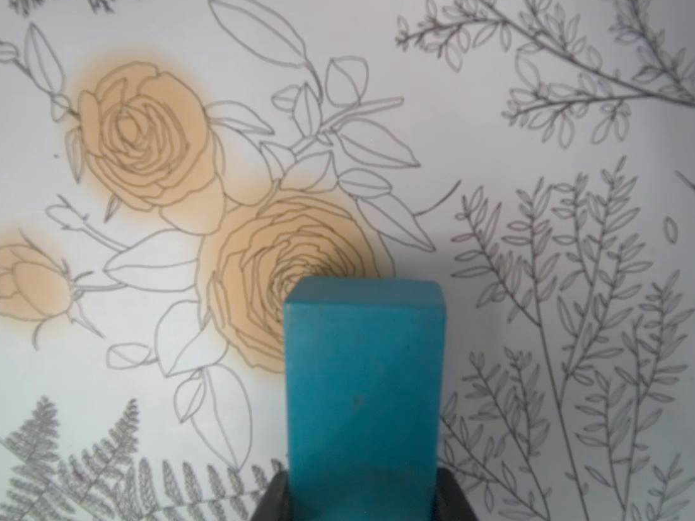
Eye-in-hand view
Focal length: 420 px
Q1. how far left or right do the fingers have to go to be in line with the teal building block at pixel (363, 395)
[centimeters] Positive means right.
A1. 0.1

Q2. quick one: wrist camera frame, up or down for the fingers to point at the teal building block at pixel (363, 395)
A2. up

